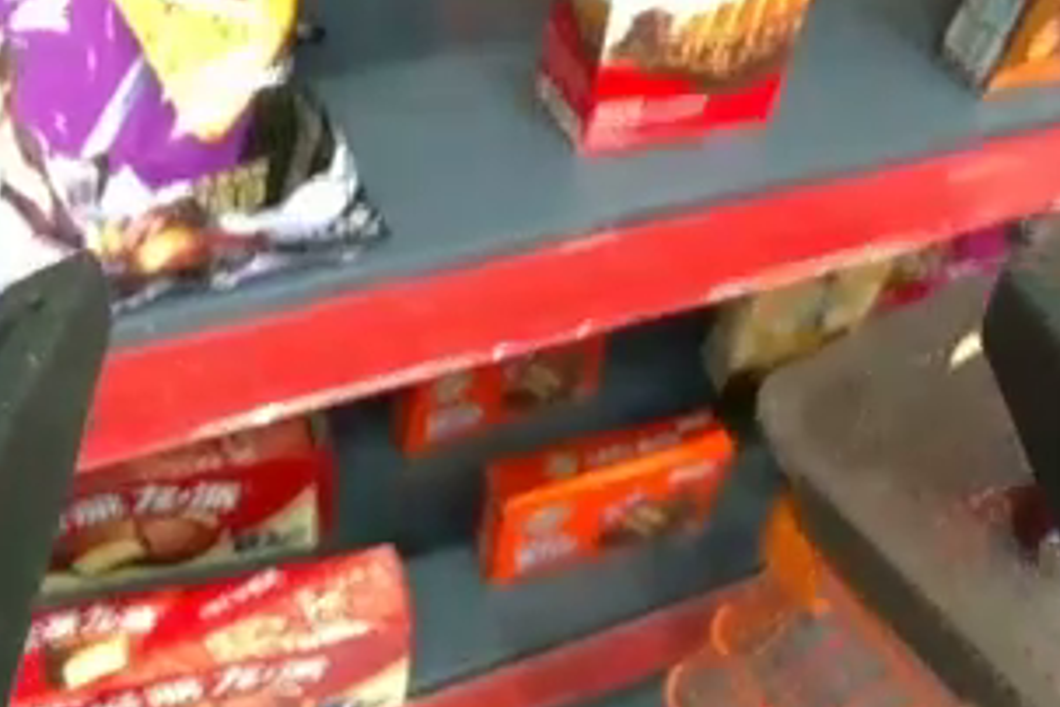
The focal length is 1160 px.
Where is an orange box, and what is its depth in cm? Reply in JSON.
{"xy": [606, 491], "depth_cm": 79.3}
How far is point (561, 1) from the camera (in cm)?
48.2
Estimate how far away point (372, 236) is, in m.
0.441
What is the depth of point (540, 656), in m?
0.798
